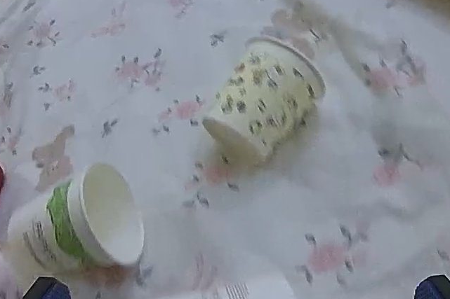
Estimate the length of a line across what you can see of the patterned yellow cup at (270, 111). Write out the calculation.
Real span ~ 6.1 cm
Edges: (225, 82), (298, 129)
Apparent span = sqrt((298 - 225)**2 + (129 - 82)**2) = 87 px
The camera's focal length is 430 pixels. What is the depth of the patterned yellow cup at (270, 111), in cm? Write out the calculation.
Depth = focal length * real span / apparent span = 430 * 6.1 / 87 = 30.1 cm
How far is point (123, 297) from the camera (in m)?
0.284
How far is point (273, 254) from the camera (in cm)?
27.4
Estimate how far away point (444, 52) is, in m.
0.307
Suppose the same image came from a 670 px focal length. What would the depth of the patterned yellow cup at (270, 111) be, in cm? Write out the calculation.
Depth = focal length * real span / apparent span = 670 * 6.1 / 87 = 47.0 cm
